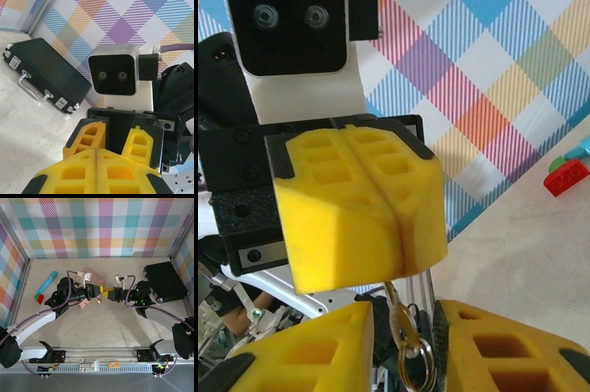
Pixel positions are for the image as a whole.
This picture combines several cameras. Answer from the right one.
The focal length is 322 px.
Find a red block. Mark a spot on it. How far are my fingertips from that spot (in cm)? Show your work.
Where the fingertips would meet: at (403, 318), depth ≈ 9.3 cm
Red block: at (567, 175), depth ≈ 50.8 cm
Forward = object depth − fingertip depth = 50.8 − 9.3 = 41.5 cm
Right of the fingertips ≈ 26.7 cm
Down from the fingertips ≈ -7.0 cm
Distance = √(forward² + right² + down²) = √(41.5² + 26.7² + (-7.0)²) = 49.8 cm
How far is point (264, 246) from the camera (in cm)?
14.5
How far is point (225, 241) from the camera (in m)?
0.140
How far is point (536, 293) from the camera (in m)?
0.427
